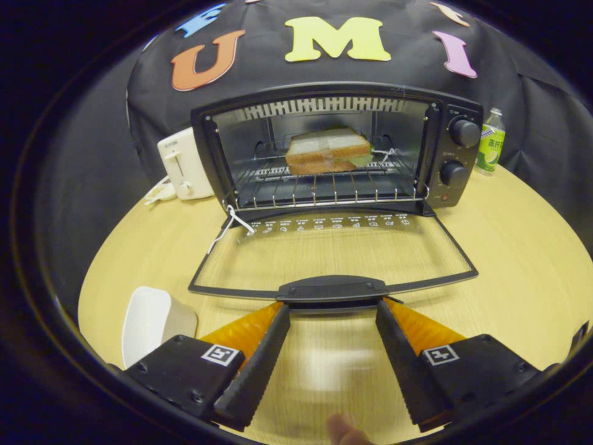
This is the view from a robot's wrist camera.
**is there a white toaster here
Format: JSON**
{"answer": true}

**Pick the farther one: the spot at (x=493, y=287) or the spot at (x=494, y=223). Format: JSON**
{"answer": "spot at (x=494, y=223)"}

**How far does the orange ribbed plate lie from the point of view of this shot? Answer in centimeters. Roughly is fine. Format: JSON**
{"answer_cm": null}

